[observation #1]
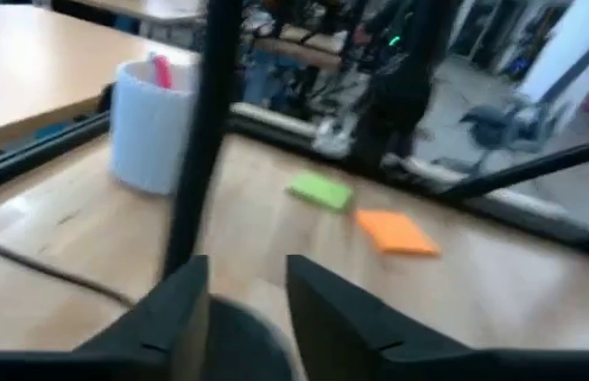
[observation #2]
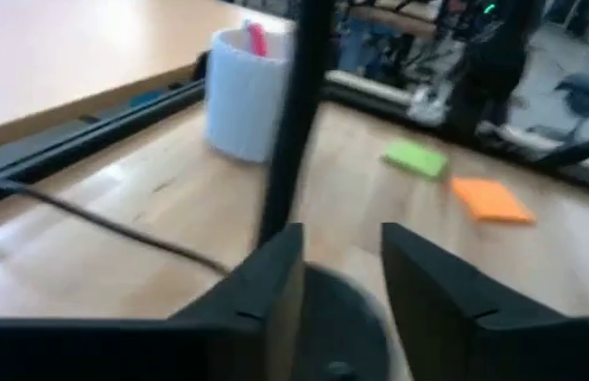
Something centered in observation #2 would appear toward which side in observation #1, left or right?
Left
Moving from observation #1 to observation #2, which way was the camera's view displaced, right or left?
Left
